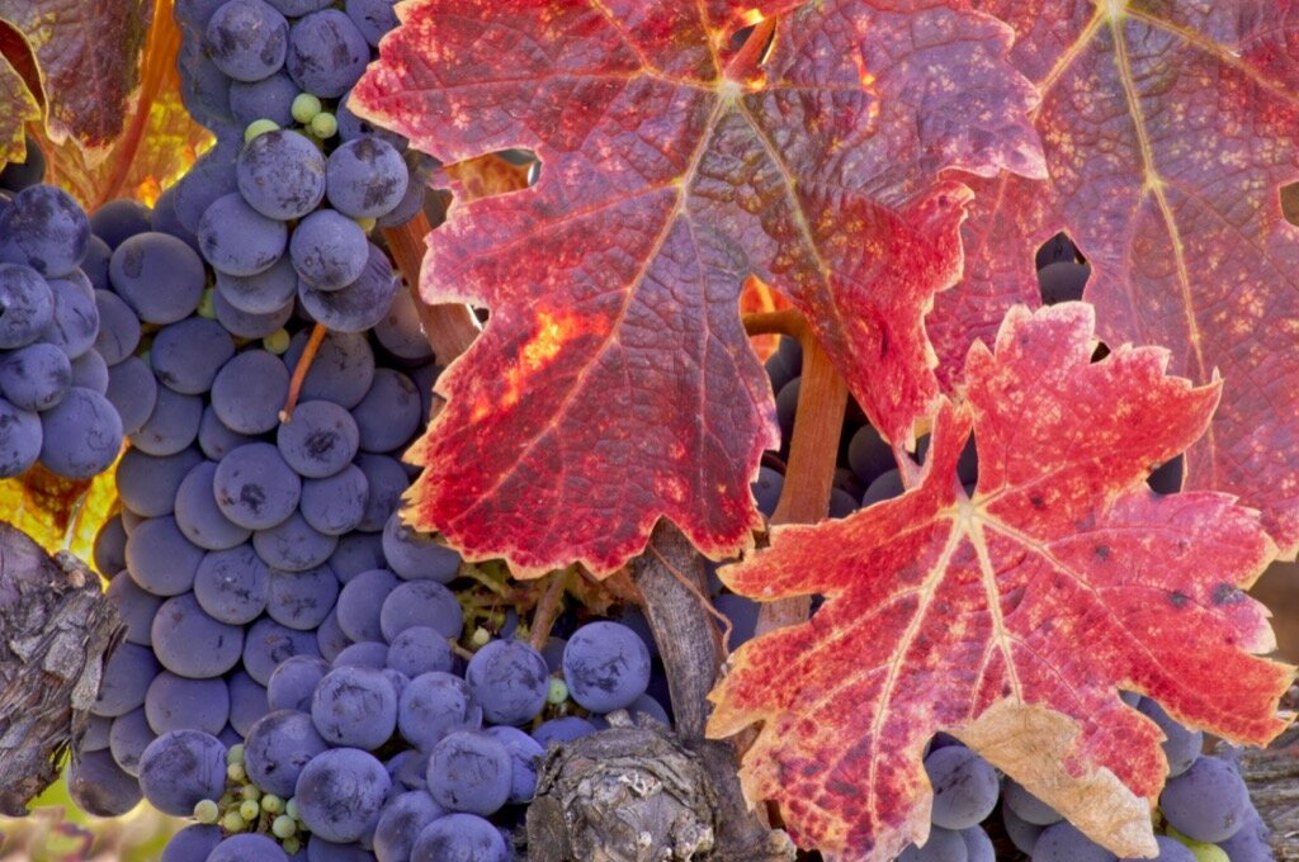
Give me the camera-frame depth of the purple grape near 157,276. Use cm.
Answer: 34.3
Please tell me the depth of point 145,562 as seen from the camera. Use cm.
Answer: 36.1
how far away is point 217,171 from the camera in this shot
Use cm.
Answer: 33.4
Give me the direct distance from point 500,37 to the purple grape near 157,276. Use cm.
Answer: 6.9
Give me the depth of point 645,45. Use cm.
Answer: 32.3
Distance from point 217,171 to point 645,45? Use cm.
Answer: 7.0
